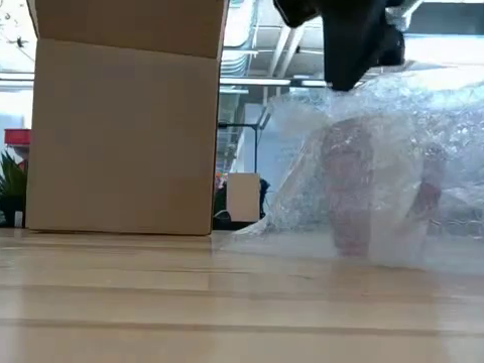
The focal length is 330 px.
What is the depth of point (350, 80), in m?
0.27
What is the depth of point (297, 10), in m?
0.33
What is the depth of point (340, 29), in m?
0.26
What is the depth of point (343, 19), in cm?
25.9
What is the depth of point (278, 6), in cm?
32.1
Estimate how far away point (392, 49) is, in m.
0.34
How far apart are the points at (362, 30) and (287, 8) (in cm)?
10.3
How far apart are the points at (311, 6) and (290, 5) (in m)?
0.02
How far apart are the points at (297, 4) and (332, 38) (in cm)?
8.5
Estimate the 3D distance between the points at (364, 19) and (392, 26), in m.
0.05
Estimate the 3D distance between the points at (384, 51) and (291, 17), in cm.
10.5
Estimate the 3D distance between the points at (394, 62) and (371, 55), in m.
0.08
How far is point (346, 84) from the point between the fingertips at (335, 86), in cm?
1.1
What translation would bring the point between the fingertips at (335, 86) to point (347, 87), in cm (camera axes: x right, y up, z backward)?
1.2, 0.1, -0.5
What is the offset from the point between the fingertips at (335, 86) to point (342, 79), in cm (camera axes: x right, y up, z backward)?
0.8, 0.8, -0.7
